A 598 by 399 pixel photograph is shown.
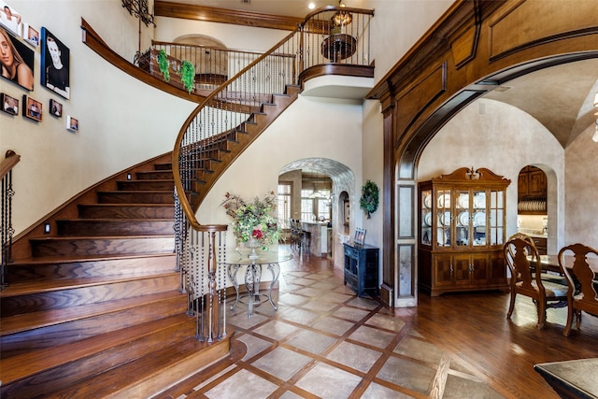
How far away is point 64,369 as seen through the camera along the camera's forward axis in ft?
6.23

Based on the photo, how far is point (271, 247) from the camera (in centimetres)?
515

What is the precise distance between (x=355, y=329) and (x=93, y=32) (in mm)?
5387

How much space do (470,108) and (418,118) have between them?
7.49 ft

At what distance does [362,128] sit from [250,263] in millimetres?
3407

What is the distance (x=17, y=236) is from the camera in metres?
2.75

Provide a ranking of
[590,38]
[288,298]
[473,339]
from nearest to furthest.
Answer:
[590,38] < [473,339] < [288,298]

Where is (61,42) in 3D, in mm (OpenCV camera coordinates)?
(-2839, -1874, 3379)

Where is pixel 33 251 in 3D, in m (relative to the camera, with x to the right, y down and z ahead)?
(-2.74, 0.54, 2.92)

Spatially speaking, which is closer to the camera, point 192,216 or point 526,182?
point 192,216

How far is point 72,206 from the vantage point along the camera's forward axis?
3.55 metres

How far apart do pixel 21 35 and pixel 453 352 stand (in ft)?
17.5

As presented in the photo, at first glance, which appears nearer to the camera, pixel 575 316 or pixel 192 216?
pixel 192 216

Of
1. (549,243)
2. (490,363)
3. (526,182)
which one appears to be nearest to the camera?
(490,363)

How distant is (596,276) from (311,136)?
14.2ft

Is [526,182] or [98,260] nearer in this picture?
[98,260]

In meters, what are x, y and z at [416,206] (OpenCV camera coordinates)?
(1.79, 0.10, 4.33)

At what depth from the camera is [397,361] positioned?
105 inches

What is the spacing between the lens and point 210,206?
480 cm

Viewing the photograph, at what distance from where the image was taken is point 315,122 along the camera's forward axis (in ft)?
17.7

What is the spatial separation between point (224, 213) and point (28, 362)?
10.4 ft

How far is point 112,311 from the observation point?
2342 mm

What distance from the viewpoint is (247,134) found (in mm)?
5031
